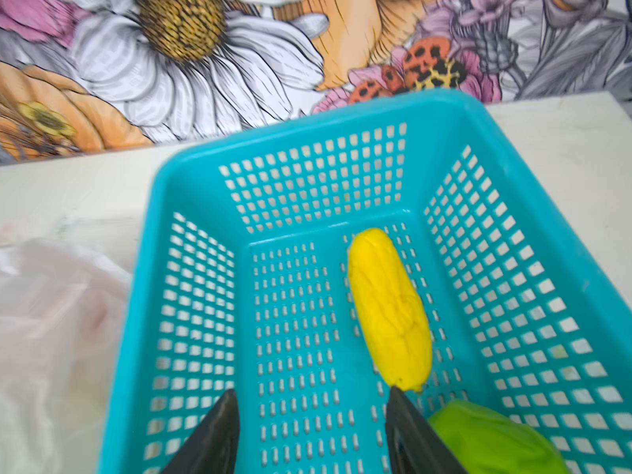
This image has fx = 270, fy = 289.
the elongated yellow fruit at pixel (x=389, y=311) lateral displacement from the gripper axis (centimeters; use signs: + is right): 5.6
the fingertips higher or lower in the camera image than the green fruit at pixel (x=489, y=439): higher
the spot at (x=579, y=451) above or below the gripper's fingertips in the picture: below
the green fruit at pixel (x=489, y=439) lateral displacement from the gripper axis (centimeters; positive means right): 9.6
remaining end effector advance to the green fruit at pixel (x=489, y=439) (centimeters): 2.4
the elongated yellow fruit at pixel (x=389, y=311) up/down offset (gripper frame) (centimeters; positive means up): -3.9
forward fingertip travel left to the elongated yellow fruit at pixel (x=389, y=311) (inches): 3.7
